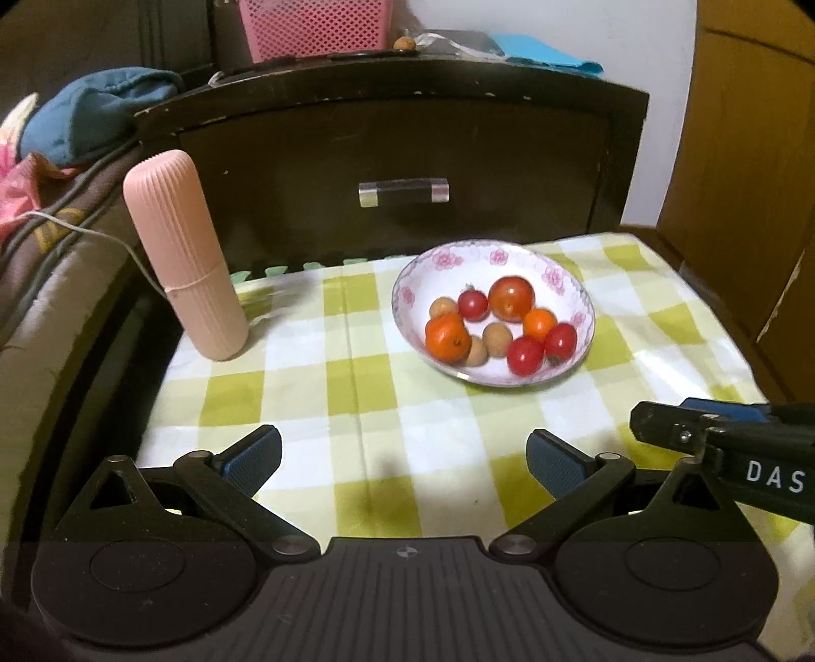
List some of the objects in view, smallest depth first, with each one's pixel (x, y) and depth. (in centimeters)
1. pink ribbed cylinder: [163, 195], 20.8 cm
2. red tomato: [559, 345], 28.4 cm
3. red tomato: [525, 356], 28.8 cm
4. brown longan: [478, 355], 30.2 cm
5. brown longan: [497, 337], 30.9 cm
6. red tomato: [510, 298], 32.6 cm
7. dark wooden drawer cabinet: [282, 153], 33.1 cm
8. brown longan: [441, 305], 33.4 cm
9. red tomato: [472, 304], 34.0 cm
10. clear plastic bag: [470, 45], 37.5 cm
11. white floral bowl: [445, 269], 38.6 cm

